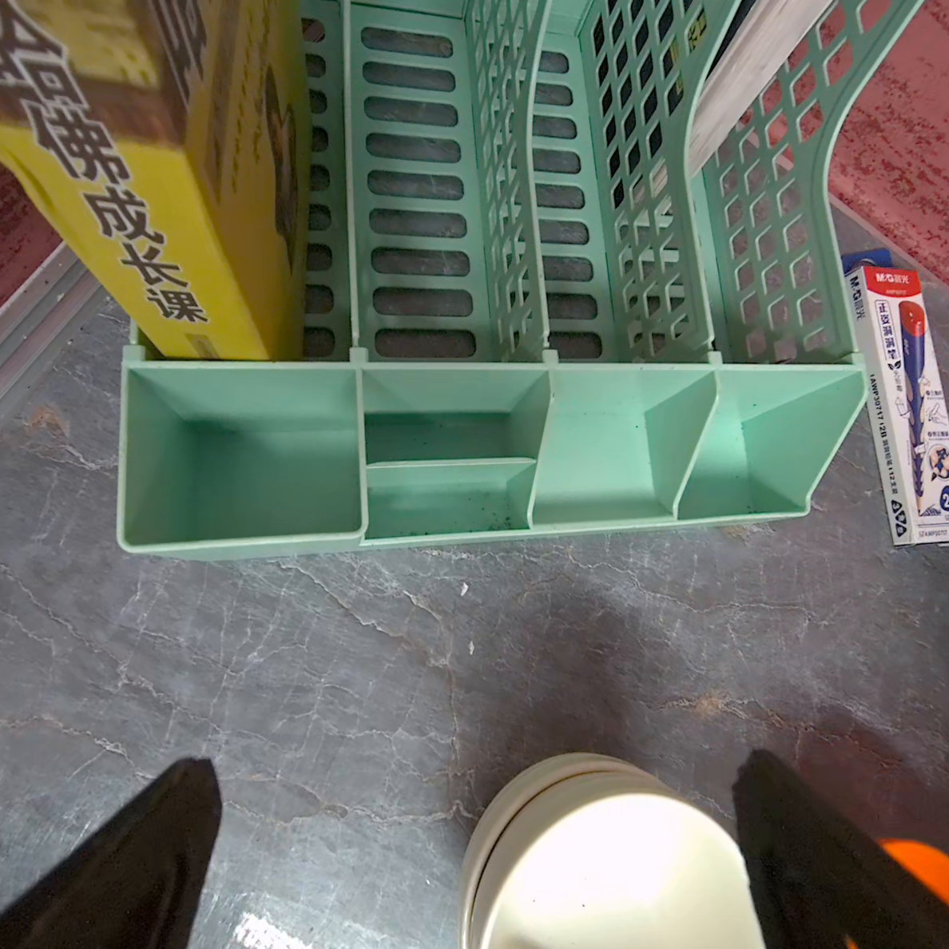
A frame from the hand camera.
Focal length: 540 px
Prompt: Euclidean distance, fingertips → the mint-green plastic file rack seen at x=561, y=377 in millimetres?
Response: 174

